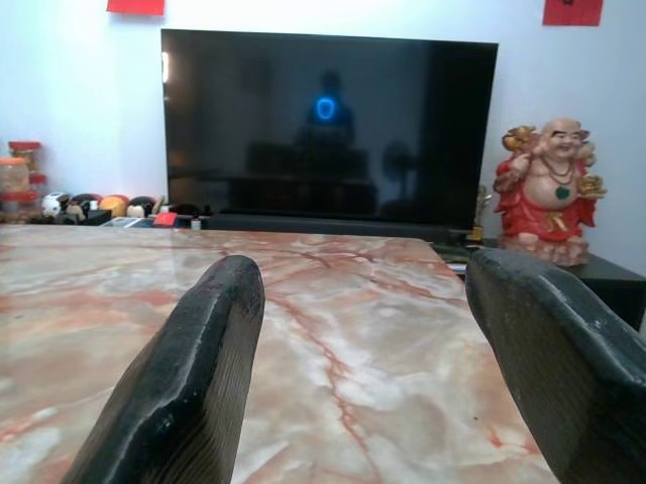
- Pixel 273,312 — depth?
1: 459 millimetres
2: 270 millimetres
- 1: 459 millimetres
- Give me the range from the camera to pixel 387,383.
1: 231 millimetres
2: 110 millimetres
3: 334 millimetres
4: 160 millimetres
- 3: 334 millimetres
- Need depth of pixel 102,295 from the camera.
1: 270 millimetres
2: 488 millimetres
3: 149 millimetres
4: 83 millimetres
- 2: 488 millimetres
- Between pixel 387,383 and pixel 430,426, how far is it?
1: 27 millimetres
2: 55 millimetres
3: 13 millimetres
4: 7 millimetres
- 2: 55 millimetres
